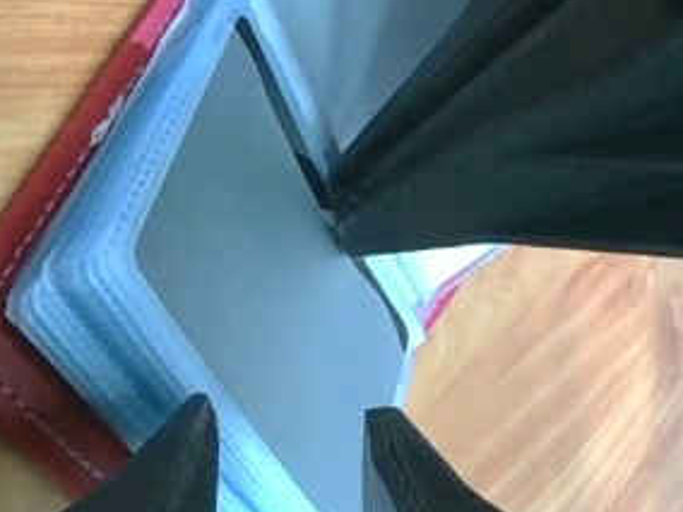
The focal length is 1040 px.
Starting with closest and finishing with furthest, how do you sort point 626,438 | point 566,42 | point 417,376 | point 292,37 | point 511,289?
1. point 566,42
2. point 292,37
3. point 417,376
4. point 511,289
5. point 626,438

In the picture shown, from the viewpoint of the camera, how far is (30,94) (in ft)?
0.462

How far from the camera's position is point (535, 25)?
16.7cm

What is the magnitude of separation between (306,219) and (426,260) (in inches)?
1.78

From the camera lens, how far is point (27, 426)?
0.444ft

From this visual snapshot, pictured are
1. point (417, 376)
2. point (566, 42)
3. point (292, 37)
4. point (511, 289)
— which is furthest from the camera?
point (511, 289)

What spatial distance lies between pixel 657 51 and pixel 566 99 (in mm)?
17

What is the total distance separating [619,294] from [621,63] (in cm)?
25.2

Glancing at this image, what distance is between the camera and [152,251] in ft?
0.465

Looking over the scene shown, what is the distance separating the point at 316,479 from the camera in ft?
0.588

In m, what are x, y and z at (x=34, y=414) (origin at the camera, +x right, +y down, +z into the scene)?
(-0.041, 0.021, 0.135)

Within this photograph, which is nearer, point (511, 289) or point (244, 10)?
point (244, 10)

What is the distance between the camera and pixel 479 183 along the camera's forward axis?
17.9cm

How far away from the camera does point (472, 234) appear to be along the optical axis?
18.9cm

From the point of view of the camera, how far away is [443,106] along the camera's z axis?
0.572 feet

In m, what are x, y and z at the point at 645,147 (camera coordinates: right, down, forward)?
(0.048, -0.017, 0.167)

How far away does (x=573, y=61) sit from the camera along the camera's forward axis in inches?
6.08

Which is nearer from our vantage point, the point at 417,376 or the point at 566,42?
the point at 566,42

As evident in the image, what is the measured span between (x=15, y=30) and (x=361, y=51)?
76mm

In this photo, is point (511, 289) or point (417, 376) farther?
point (511, 289)

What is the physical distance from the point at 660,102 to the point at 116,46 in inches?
3.28

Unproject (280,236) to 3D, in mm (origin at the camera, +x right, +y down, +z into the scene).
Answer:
(-11, -3, 175)

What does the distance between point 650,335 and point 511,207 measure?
264 millimetres
